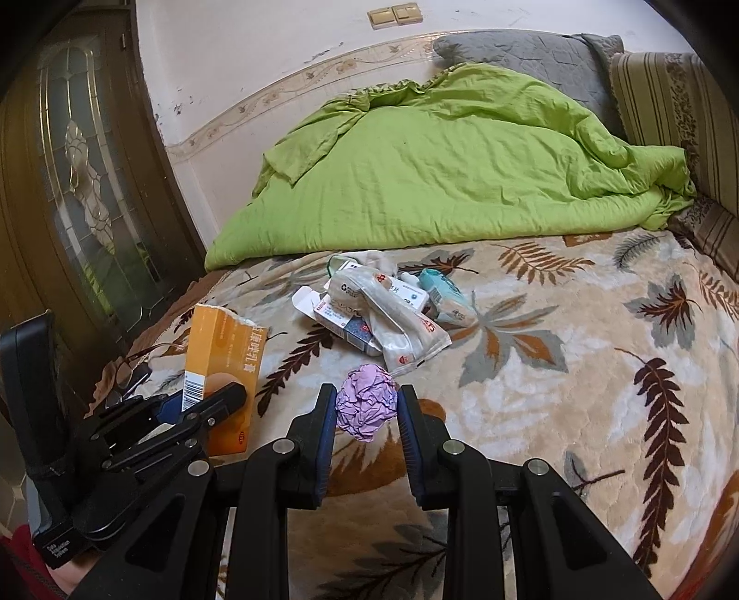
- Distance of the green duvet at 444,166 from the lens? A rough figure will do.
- ~521 millimeters
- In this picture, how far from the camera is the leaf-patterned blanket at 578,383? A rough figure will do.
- ~190 millimeters
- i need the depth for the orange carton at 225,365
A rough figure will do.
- ~173 millimeters
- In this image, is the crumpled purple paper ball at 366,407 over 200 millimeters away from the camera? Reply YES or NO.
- NO
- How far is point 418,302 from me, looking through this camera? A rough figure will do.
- ~283 millimeters
